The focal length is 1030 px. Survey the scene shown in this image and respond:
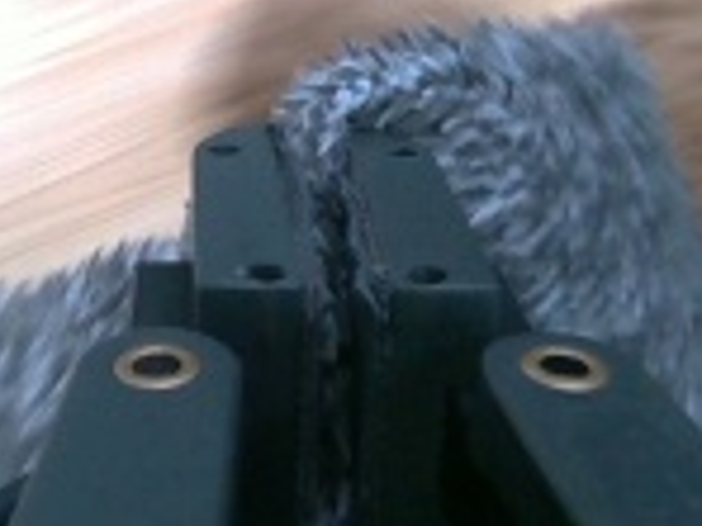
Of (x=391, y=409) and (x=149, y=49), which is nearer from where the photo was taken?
(x=391, y=409)

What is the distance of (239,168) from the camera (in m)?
0.108

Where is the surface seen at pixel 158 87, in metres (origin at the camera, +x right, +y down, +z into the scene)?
(-0.065, -0.059, 0.341)

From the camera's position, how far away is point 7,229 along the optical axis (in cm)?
29.1

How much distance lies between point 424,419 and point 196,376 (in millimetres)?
23

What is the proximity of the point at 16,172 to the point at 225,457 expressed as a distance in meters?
0.258

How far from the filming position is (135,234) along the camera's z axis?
301 millimetres

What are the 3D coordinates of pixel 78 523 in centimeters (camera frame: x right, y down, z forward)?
(-1.6, 1.6, 6.1)

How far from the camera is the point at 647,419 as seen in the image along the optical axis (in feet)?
0.242

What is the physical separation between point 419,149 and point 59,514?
0.064 m

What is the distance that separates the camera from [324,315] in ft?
0.320

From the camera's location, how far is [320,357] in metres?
0.095

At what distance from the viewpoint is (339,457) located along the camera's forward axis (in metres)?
0.097

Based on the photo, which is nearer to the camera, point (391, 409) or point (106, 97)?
point (391, 409)

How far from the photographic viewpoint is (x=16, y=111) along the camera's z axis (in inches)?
12.58

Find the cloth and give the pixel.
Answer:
(562, 135)
